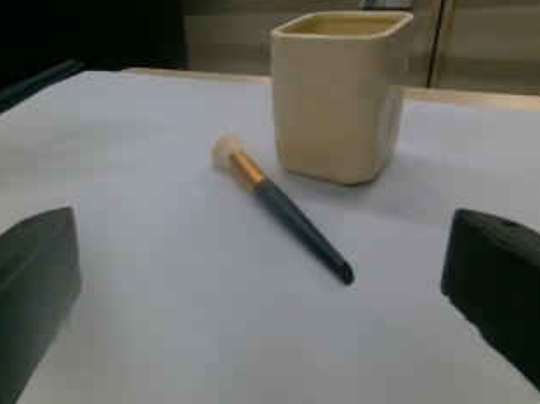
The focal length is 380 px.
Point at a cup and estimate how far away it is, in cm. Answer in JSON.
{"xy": [339, 51], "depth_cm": 22.8}
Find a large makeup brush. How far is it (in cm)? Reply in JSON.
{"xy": [231, 158], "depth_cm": 30.7}
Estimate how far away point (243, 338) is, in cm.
18.7
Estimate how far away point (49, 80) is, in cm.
34.5
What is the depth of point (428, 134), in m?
0.34
